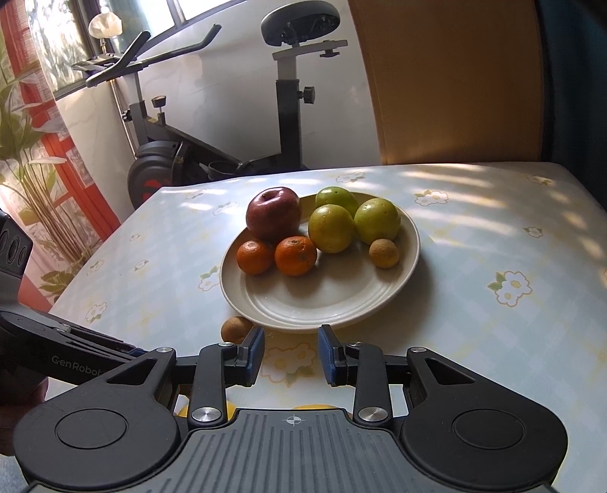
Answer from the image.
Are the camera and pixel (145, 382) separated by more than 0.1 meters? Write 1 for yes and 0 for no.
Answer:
0
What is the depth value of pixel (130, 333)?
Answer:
roughly 0.289 meters
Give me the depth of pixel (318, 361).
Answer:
roughly 0.210 meters
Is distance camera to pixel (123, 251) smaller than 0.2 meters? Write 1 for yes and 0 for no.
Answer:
0
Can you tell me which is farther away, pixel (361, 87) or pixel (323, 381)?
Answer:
pixel (361, 87)
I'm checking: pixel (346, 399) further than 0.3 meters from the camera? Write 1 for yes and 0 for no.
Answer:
0
